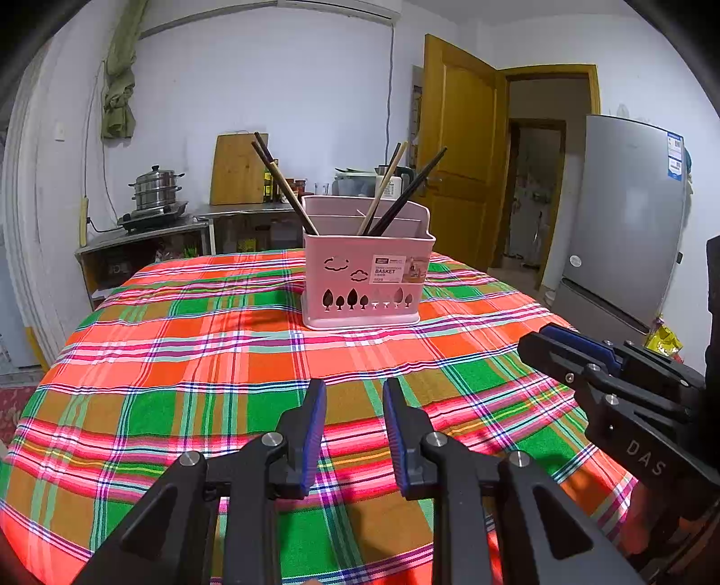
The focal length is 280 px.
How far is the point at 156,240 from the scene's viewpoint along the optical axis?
3.563 ft

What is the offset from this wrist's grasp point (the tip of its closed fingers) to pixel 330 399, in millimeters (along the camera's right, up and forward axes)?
(-21, -35, 90)

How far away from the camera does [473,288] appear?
0.461 metres

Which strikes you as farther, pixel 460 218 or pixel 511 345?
pixel 460 218

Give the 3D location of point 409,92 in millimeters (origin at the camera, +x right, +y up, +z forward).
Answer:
(376, 1601, 1482)

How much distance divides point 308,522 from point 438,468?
0.109 m

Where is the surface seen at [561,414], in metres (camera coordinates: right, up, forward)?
(0.197, -0.096, 0.200)

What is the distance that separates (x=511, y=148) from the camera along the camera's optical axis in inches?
100.52

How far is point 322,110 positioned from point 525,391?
1.824m

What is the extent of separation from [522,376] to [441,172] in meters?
1.611

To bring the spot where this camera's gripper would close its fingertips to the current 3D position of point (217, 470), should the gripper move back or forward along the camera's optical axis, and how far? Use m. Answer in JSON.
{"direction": "back", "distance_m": 0.066}

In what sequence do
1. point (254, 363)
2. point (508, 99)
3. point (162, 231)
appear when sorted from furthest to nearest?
1. point (508, 99)
2. point (162, 231)
3. point (254, 363)

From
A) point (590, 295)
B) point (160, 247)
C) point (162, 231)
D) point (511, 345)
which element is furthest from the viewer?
point (160, 247)

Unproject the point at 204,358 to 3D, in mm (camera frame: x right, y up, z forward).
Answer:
(-150, -43, 241)

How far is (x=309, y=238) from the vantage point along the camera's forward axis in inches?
10.51

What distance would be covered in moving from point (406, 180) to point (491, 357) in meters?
1.337

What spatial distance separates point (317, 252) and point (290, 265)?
25.6 cm

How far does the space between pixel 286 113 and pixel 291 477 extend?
1.831 meters

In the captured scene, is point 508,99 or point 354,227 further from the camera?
point 508,99

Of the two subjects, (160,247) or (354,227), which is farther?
(160,247)

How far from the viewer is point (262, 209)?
1178mm

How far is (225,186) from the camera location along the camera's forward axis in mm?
1358

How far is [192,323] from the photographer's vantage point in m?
0.293

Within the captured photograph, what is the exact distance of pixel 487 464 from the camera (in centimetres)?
6.7

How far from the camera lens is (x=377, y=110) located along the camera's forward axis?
1.490 m

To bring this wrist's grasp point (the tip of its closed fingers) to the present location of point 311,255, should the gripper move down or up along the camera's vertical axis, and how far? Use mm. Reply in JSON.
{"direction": "up", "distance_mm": 96}

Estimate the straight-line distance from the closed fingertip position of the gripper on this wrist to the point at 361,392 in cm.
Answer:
10.5
